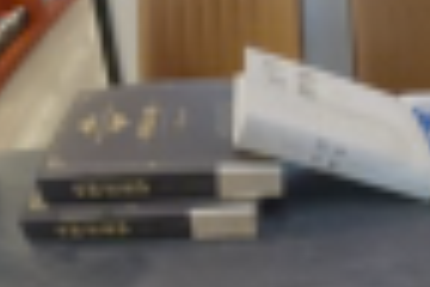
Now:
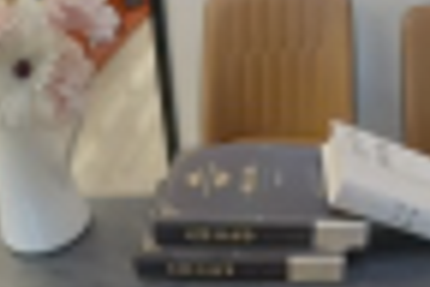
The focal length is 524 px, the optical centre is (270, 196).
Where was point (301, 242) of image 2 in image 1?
[205, 191]
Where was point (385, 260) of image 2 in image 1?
[309, 209]
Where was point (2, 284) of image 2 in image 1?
out of view
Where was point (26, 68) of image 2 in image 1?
out of view
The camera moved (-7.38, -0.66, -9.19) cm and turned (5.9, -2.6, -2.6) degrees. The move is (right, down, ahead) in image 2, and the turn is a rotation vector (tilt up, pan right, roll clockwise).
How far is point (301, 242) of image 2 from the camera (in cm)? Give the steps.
Match in image 1: (205, 191)
Lens distortion: small
Corrected for the turn = (205, 191) rotated by (-5.9, 2.6, 2.6) degrees = (228, 243)
Disparity in x = 228 - 301 = -73 px
Pixels from centre = 228 - 270 = -42 px
Depth = (focal length * move right - pixels from centre * move ahead) / disparity = (524 * (-7.38) - (-42) * (-9.19)) / (-73) = (-3867.12 - 385.98) / (-73) = -4253.1 / (-73) = 58.3 cm
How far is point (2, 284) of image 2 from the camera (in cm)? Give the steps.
Match in image 1: out of view, so can't triangulate
Estimated depth ~ 58.1 cm
